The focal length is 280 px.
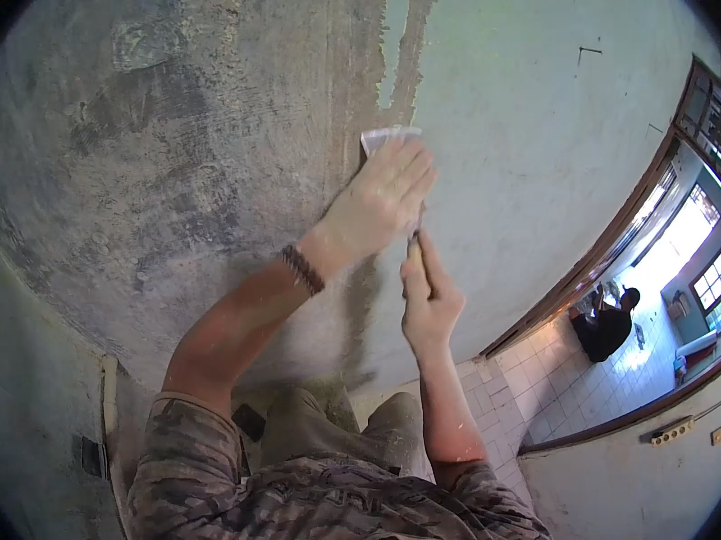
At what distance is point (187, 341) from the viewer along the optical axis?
239 millimetres

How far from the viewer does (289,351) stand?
2.112 ft

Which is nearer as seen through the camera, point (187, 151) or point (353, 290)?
point (187, 151)

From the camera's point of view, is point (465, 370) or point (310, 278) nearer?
point (310, 278)

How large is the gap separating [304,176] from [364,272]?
22.6 cm

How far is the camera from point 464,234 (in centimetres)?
47.6

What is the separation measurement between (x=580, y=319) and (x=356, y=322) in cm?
264.4

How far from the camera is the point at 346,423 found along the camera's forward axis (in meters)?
0.779

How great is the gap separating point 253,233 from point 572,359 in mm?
2661

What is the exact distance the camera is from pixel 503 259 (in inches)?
24.77

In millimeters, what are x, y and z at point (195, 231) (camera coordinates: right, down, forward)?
(-193, -46, 281)

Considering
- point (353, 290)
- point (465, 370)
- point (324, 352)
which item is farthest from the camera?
point (465, 370)

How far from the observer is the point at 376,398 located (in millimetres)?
1496

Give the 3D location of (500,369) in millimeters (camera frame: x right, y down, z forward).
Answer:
(1010, 715, 1727)

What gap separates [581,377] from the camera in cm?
173.5

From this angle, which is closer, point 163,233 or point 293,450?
point 163,233

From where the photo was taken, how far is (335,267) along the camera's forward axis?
284 millimetres

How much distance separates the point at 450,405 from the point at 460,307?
0.419 feet

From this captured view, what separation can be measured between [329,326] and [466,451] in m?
0.383

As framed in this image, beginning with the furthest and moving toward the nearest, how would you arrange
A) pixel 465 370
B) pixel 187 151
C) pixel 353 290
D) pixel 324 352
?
pixel 465 370, pixel 324 352, pixel 353 290, pixel 187 151

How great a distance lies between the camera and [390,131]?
0.269m

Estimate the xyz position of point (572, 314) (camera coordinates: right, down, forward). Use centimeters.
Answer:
(206.8, 42.1, 209.4)

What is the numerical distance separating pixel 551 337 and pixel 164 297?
2608 mm
